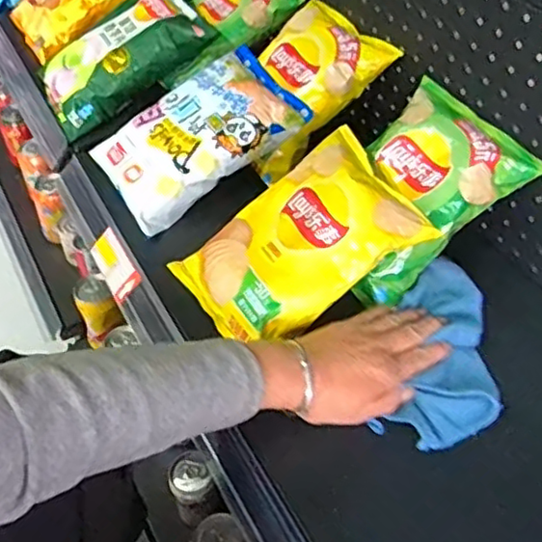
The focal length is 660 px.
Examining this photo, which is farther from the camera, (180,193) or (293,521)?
(180,193)

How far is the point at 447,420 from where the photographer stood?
1.813 feet

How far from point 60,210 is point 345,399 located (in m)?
0.719

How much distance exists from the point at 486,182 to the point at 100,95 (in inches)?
18.74

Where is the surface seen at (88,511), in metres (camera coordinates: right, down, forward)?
(-0.138, 0.182, 0.497)

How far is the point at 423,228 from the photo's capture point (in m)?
0.573

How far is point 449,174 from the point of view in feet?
2.009

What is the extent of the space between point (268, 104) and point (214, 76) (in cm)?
8.9

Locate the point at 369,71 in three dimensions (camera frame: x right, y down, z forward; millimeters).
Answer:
(110, -221, 725)

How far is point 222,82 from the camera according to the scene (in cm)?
73.7

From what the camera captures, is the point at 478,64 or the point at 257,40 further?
the point at 257,40

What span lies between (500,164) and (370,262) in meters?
0.162

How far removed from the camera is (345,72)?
2.376 ft

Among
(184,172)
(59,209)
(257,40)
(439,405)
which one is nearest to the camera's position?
(439,405)

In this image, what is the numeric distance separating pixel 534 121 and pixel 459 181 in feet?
0.273

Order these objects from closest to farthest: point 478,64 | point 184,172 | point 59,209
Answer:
1. point 478,64
2. point 184,172
3. point 59,209

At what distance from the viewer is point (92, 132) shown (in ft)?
2.708

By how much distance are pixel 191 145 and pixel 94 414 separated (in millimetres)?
373

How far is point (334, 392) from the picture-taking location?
0.523 m

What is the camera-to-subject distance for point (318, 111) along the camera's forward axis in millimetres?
732

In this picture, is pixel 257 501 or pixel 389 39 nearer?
pixel 257 501

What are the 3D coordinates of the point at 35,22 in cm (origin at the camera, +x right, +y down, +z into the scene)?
(-33.8, -35.6, 93.3)

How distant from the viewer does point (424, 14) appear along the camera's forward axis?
0.661 metres
